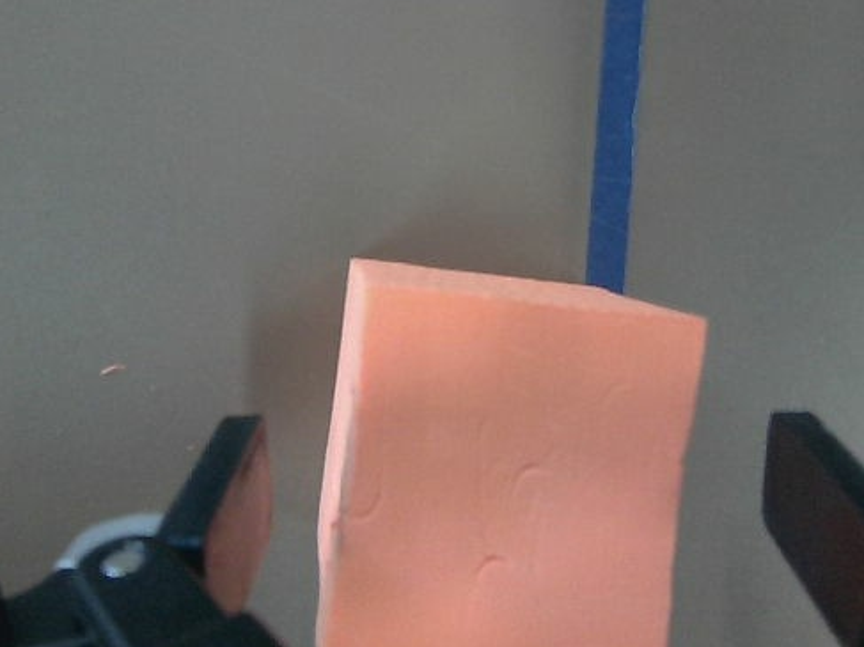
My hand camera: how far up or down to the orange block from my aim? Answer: Up 0.6 inches
